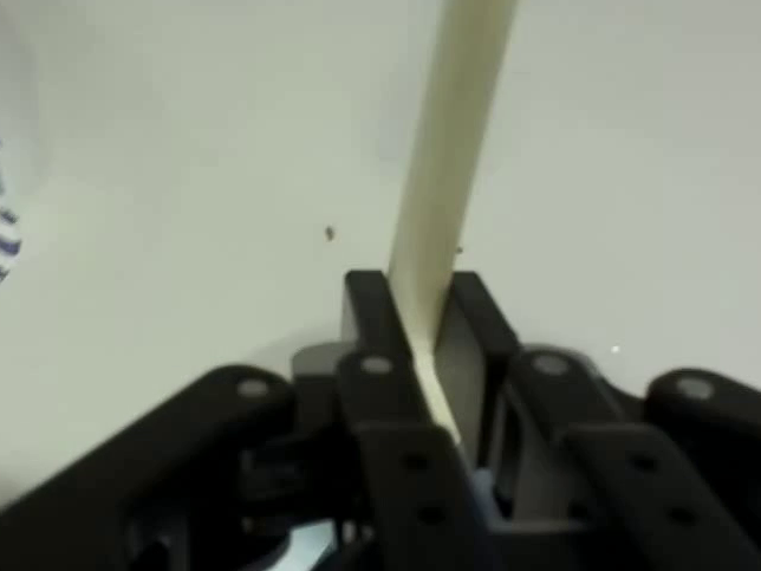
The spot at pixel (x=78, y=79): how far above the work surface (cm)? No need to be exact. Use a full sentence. Relative to the work surface, the height of the spot at pixel (x=78, y=79) is 0cm.
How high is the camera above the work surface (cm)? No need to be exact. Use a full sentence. The lens's height over the work surface is 21cm.
